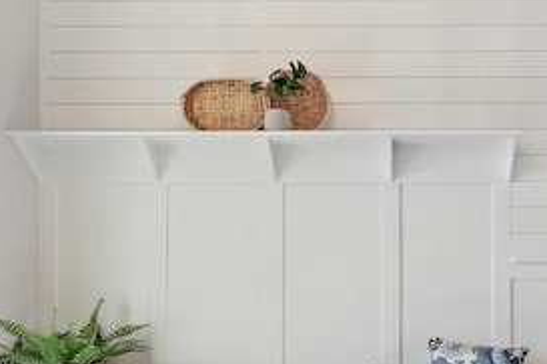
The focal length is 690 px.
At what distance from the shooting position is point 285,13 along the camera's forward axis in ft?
11.2

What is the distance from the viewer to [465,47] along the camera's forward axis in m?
3.21

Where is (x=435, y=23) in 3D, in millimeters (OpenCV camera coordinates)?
(763, -743, 3249)

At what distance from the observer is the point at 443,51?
323cm

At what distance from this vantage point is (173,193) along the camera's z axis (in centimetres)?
337

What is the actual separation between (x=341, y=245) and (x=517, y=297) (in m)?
0.85

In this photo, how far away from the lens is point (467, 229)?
3.08 metres

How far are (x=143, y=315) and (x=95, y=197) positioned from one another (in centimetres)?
59

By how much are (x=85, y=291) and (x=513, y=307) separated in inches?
78.2

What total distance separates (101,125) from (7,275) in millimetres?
800

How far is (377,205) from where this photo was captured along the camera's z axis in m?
3.17

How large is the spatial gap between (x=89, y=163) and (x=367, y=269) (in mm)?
1361

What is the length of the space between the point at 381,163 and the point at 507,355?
3.36ft

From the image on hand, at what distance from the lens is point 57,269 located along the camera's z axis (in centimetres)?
345

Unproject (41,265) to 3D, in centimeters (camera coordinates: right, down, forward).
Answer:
(-105, 40, 346)

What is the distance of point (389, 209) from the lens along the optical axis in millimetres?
3153

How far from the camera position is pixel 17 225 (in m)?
3.30

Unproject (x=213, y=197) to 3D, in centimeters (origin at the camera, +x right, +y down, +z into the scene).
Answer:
(-26, 8, 333)
